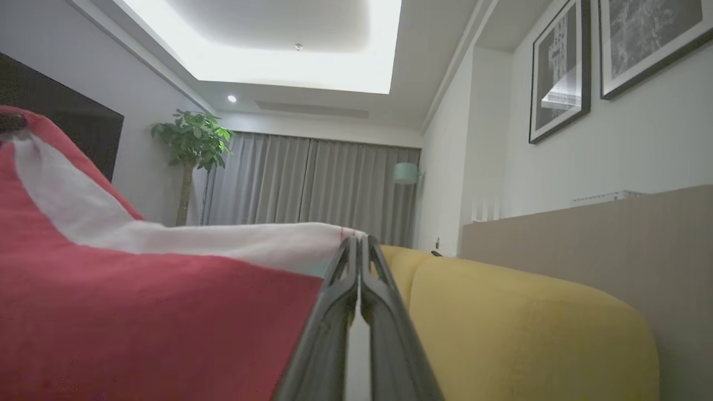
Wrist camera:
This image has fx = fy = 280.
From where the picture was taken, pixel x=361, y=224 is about 372 cm away.
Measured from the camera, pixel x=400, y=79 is 279 cm away.
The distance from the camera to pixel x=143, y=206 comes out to 282 cm.
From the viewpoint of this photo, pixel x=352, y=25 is 217 cm away.
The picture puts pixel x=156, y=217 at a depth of 296 cm.
